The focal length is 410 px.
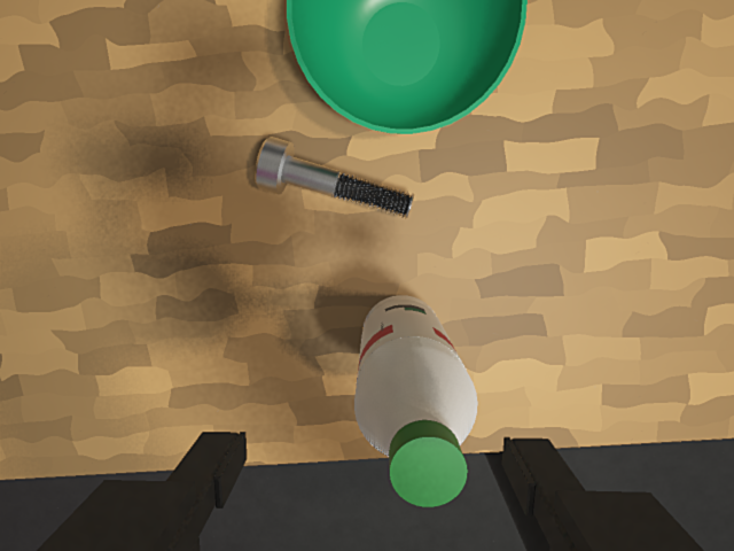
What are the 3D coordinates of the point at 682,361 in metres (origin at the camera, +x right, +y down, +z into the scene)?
(0.256, 0.069, 0.333)

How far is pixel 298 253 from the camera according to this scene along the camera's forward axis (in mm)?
326

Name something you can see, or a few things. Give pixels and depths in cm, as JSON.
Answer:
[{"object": "bottle", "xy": [414, 400], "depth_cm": 18.4}, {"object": "bolt", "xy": [321, 179], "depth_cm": 28.8}, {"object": "bowl", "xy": [405, 56], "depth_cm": 29.7}]

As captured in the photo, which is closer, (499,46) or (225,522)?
(499,46)

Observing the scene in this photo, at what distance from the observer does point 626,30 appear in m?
0.29

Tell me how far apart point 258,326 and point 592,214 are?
277 millimetres

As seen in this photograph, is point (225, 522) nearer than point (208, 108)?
No

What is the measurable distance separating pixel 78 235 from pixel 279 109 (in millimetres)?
190

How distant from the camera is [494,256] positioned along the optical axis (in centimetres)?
32.3

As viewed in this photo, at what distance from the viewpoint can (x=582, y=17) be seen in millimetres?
293

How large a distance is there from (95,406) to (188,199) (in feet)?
0.65

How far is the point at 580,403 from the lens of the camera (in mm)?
341

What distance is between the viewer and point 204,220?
0.32 meters

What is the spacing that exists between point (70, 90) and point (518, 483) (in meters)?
0.38

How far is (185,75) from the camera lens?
0.31 metres

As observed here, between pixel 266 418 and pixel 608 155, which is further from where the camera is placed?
pixel 266 418

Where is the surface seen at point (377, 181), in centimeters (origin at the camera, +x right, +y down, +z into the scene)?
(0.8, -7.2, 31.6)

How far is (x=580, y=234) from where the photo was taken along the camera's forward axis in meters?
0.32
